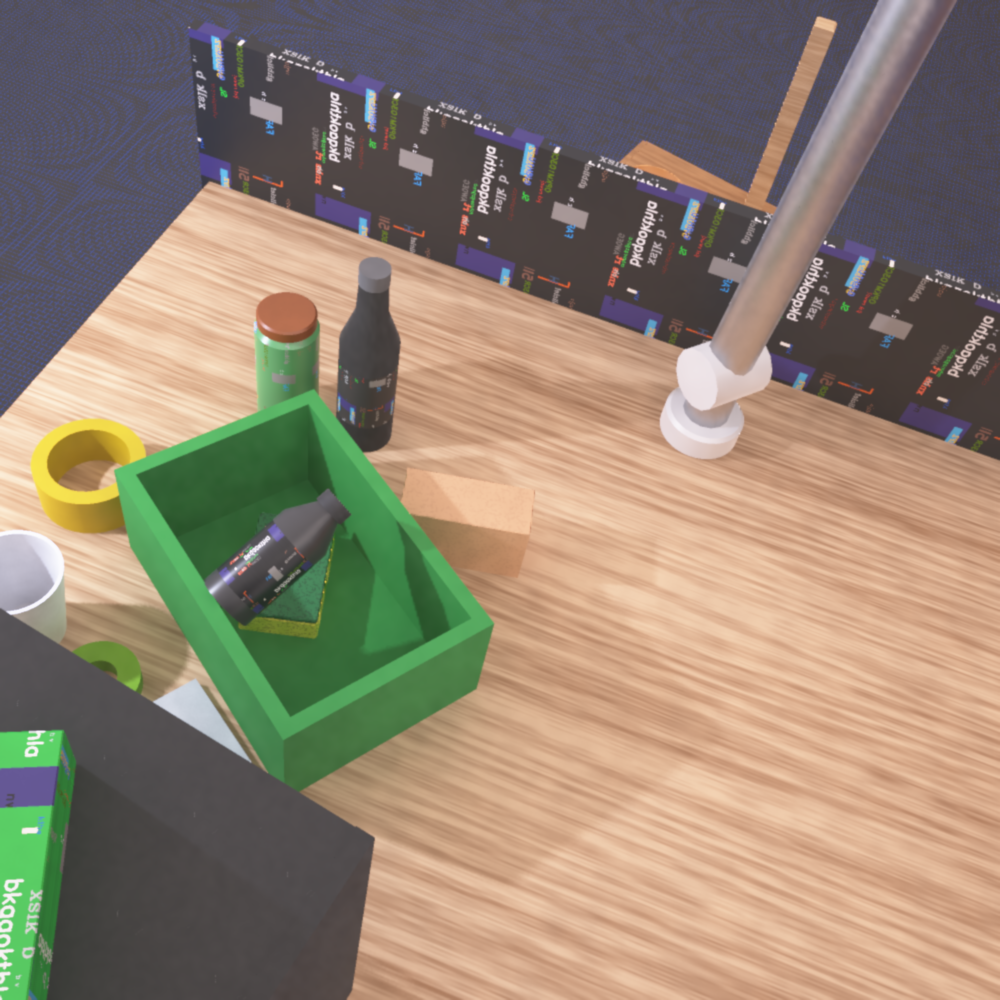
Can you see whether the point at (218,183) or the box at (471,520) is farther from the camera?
point at (218,183)

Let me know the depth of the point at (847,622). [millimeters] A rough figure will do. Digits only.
1143

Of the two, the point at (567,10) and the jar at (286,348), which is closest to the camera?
jar at (286,348)

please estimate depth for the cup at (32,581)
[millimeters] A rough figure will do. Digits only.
1002

